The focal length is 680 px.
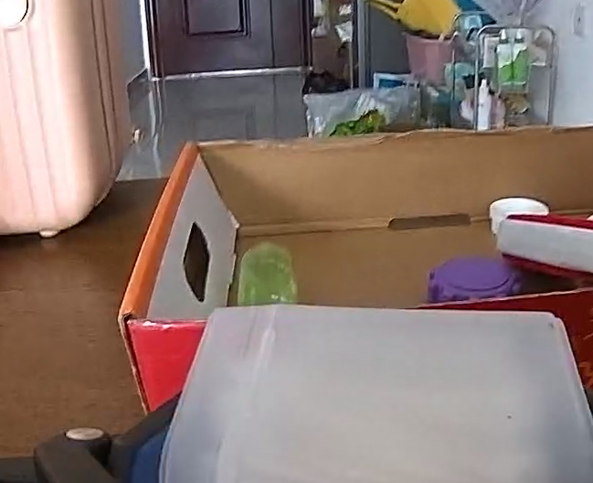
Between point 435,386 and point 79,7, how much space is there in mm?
408

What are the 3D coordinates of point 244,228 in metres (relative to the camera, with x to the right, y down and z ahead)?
(-0.037, -0.009, 0.479)

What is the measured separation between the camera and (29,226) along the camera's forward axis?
0.49 meters

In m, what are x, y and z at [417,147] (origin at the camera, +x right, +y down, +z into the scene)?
(0.082, -0.064, 0.459)

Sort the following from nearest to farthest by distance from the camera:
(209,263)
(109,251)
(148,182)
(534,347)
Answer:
(534,347) < (209,263) < (109,251) < (148,182)

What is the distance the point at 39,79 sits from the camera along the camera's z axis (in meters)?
0.44

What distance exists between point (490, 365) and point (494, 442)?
0.02 metres

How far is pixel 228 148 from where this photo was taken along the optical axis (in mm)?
456

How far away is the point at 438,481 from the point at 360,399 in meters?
0.02

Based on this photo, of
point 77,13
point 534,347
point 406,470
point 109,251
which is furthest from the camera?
point 109,251

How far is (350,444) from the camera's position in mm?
108

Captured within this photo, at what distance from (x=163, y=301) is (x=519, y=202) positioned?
0.28 meters

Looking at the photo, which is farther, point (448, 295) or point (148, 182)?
point (148, 182)

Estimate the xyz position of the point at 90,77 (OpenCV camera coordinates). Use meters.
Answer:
(-0.148, -0.114, 0.459)

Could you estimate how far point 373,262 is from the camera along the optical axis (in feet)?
1.43

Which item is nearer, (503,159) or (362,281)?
(362,281)

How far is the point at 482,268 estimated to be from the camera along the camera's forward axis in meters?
0.38

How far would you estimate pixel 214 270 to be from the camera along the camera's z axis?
39.1 centimetres

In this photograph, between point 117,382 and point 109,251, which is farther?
point 109,251

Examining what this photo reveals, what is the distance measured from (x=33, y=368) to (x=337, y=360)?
0.28m

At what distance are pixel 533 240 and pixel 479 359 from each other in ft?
0.81

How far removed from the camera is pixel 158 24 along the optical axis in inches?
181.50

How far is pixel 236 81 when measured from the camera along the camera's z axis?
452.6 cm
